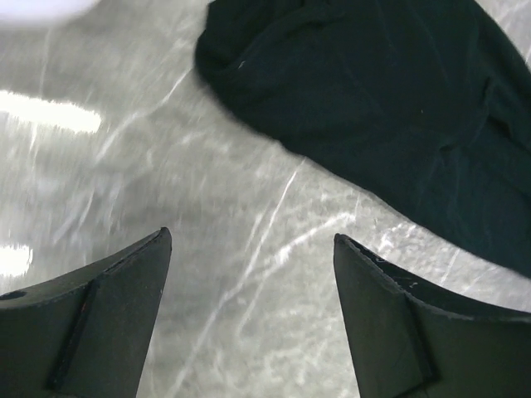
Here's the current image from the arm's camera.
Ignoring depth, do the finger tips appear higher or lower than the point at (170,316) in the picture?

higher

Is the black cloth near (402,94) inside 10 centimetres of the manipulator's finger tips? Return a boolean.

false

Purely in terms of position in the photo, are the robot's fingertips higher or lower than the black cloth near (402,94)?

lower

